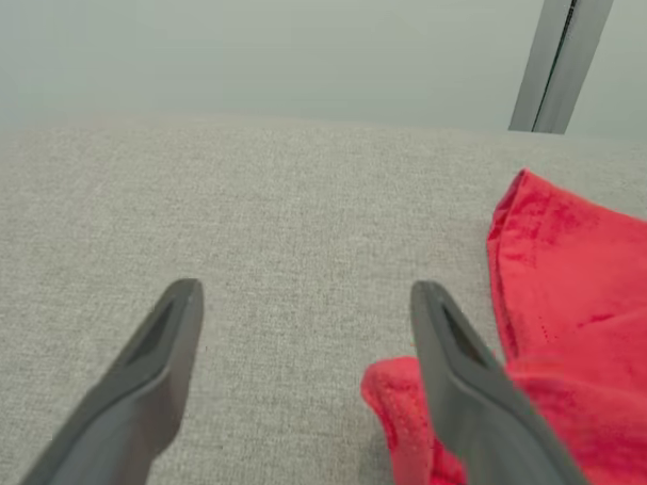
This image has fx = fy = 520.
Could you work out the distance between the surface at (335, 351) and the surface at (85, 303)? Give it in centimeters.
about 11.3 cm
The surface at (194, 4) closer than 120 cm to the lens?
yes
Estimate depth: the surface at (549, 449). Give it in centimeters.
about 7.0 cm
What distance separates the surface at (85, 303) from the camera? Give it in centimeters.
about 22.4 cm
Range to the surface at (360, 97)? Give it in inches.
about 27.5 in
